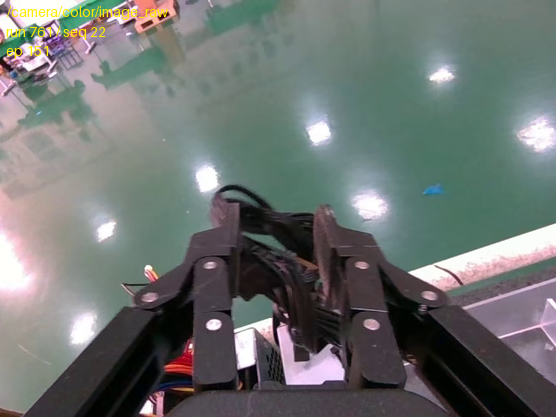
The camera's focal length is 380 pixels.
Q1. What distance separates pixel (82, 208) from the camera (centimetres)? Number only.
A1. 244

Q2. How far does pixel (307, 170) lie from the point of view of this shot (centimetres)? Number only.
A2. 200

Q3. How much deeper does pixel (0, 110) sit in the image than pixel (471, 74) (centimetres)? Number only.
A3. 289

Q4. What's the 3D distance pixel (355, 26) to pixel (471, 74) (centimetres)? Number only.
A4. 128

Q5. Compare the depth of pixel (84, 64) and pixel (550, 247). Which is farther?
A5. pixel (84, 64)

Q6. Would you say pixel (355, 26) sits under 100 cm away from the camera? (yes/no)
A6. No

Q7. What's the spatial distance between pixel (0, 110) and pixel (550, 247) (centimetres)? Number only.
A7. 641

